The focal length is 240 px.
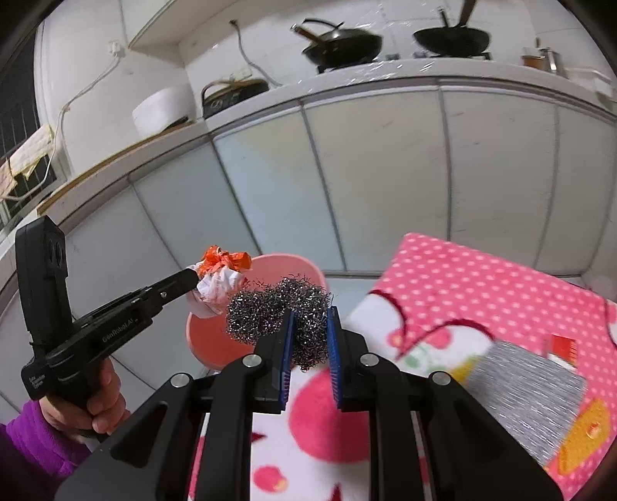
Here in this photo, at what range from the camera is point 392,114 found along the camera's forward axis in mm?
531

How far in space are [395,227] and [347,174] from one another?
0.780 feet

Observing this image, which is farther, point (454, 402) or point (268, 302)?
point (268, 302)

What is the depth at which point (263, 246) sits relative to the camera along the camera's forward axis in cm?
103.7

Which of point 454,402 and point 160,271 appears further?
point 160,271

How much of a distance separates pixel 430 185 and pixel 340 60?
550mm

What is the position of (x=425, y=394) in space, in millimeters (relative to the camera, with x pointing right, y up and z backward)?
(39, -47, -62)

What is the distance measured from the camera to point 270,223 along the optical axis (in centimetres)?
94.0

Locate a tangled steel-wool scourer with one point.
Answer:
(278, 312)

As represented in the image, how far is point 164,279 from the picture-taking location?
0.168 m

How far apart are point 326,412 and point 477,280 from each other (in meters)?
0.232

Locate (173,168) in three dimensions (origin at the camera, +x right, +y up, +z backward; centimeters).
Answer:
(-43.5, 27.7, -63.3)

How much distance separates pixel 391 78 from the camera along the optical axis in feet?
1.500

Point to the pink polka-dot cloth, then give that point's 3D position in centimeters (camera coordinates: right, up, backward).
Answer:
(482, 278), at (21.7, -2.9, -23.9)

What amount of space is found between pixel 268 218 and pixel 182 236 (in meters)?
0.353

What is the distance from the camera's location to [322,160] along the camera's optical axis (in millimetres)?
695

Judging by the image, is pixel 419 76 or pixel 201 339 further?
pixel 419 76

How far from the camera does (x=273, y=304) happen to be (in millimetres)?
135

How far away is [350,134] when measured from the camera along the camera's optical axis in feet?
2.010
